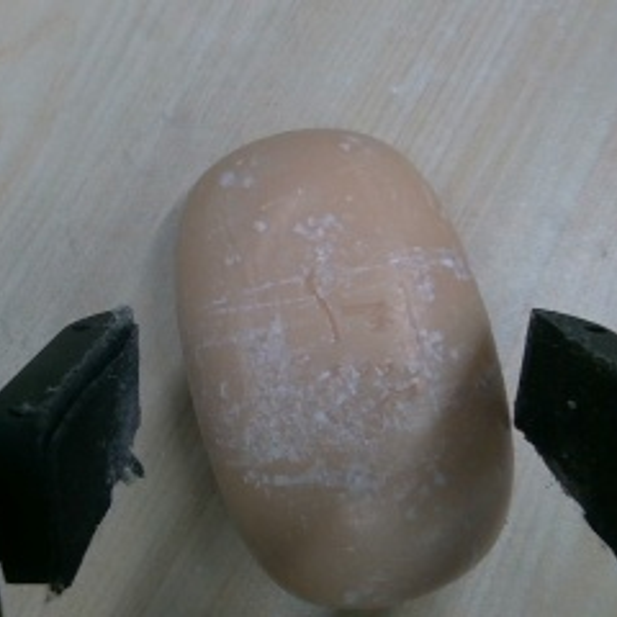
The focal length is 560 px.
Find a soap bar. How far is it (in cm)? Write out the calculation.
Position in the image: (338, 348)
Endpoints: (193, 405), (490, 331)
Size in pixels = √((490 - 193)² + (405 - 331)²) = 306 px
Physical size ≈ 5.7 cm
Depth = focal length · physical size / size in pixels = 560 · 5.7 / 306 = 10.4 cm
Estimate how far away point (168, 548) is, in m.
0.118
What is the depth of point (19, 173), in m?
0.129
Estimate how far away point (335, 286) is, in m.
0.100
